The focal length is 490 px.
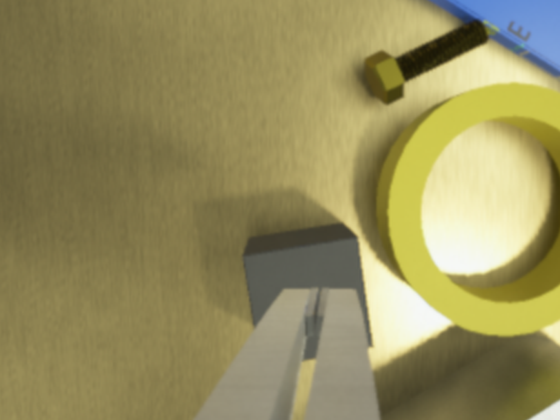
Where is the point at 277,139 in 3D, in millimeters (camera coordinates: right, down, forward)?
(0, -30, 206)

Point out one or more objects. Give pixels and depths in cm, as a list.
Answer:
- block (304,270): 17.0 cm
- bolt (420,60): 18.9 cm

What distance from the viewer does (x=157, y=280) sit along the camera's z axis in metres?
0.212

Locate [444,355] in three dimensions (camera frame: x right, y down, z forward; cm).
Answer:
(7.5, 6.6, 21.6)

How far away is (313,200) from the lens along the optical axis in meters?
0.209

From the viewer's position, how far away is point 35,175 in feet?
0.680

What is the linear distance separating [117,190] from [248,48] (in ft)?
0.259

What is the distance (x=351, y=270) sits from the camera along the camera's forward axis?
17.0 centimetres

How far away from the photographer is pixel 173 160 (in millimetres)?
207

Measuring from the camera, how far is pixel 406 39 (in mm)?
202

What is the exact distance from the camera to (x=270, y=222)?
8.25 inches

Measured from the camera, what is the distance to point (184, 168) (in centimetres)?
20.7
